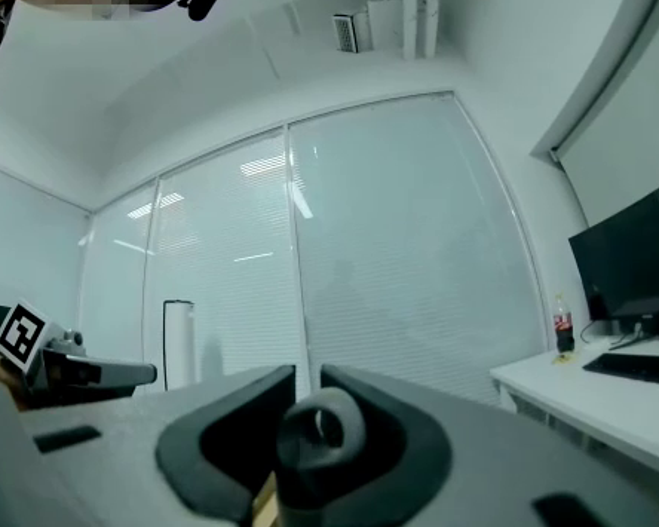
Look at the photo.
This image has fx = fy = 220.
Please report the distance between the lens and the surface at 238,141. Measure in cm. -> Somewhere near 135.9 cm.
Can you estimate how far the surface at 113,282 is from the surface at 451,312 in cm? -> About 231.3 cm apart.
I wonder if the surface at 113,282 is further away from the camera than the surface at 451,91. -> Yes.
